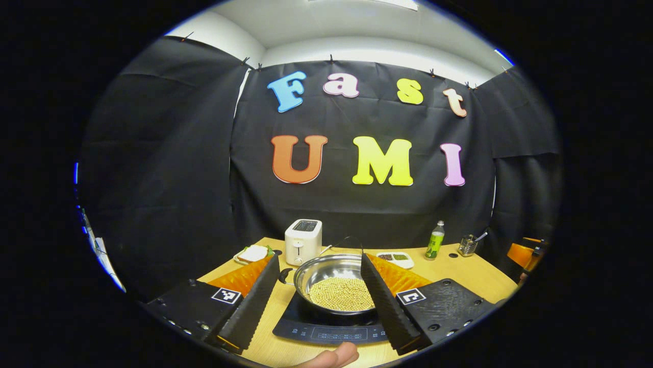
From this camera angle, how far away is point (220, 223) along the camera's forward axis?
772 millimetres

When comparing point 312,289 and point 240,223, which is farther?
point 240,223

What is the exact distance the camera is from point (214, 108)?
69.3cm

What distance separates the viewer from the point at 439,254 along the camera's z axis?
1.894 feet

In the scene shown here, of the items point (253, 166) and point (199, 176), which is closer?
point (199, 176)

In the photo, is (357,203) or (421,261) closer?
(421,261)

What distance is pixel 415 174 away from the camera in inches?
32.10

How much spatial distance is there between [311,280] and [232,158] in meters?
0.893

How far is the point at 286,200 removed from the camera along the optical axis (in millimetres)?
874

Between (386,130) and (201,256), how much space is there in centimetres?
130.5

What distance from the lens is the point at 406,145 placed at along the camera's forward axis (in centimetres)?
81.5

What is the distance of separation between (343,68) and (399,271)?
1.215m

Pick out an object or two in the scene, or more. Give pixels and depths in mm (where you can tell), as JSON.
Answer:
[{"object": "white toaster", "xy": [303, 241], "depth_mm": 541}, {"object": "small dark handle", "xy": [282, 276]}, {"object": "divided dish", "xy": [395, 259], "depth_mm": 591}, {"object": "utensil holder", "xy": [467, 246]}, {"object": "steel pot", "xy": [334, 286], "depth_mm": 350}, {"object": "green bottle", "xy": [435, 241], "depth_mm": 525}]

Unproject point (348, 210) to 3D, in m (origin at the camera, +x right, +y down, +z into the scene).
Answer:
(0.125, 0.140, 0.860)

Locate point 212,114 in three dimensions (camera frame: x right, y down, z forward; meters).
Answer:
(-0.659, -0.486, 0.694)

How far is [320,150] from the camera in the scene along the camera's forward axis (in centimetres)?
86.7

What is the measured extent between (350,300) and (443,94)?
135.2cm

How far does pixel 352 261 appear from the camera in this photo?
0.429 metres
